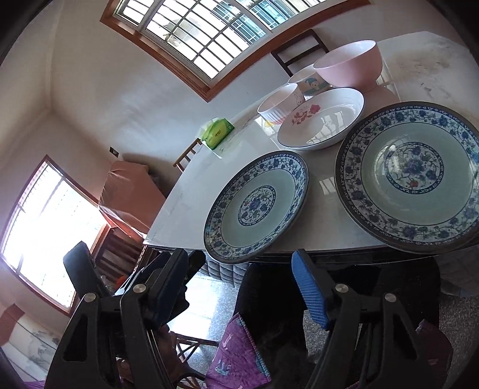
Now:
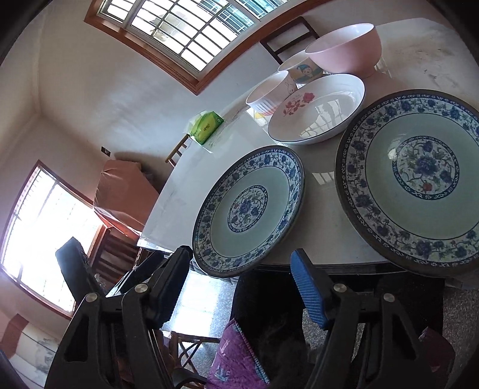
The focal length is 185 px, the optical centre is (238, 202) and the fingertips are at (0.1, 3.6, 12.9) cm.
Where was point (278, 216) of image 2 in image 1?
[285, 210]
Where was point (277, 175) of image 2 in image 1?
[284, 176]
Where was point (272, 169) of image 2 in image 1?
[280, 171]
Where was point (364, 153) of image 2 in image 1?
[360, 157]
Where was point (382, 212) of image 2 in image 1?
[374, 204]
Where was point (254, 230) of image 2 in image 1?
[263, 223]
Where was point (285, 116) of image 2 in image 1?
[293, 125]
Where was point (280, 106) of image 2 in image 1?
[289, 116]
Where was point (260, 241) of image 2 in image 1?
[267, 232]
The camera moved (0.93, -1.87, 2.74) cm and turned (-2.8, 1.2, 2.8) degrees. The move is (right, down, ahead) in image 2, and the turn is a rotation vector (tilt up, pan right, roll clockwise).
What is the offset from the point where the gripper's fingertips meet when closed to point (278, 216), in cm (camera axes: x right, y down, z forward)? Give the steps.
Match in image 1: (285, 210)
Lens distortion: small
Without the rotation = (285, 210) rotated by (2.8, -1.2, -2.8) degrees = (281, 199)
Disparity in y = 199 - 216 = -17 px
Pixels from centre = 199 - 202 = -3 px
Depth = (focal length * move down - pixels from centre * move ahead) / disparity = (185 * (-1.87) - (-3) * 2.74) / (-17) = (-345.95 - (-8.22)) / (-17) = -337.73 / (-17) = 19.9 cm
Right of the camera = (x - centre x) * depth / focal length = (278 - 238) * 19.9 / 185 = 4.3 cm
Down from the camera = (y - centre y) * depth / focal length = (216 - 202) * 19.9 / 185 = 1.5 cm
Offset = (right, down, depth) - fingertips = (4.3, 1.5, 19.9) - (0.1, 3.6, 12.9) = (4.2, -2.1, 7.0) cm
Would the fingertips close on that exact spot? no
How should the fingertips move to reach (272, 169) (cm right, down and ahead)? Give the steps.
Match in image 1: (280, 171)
Lens distortion: small
Without the rotation = (280, 171) rotated by (2.8, -1.2, -2.8) degrees = (275, 160)
Disparity in y = 160 - 169 = -9 px, too small to triangulate
Estimated depth ~ 24.2 cm
Right of the camera ~ 4.6 cm
Down from the camera ~ -4.5 cm
Offset = (right, down, depth) - fingertips = (4.6, -4.5, 24.2) - (0.1, 3.6, 12.9) = (4.5, -8.1, 11.3) cm
Would the fingertips close on that exact spot? no
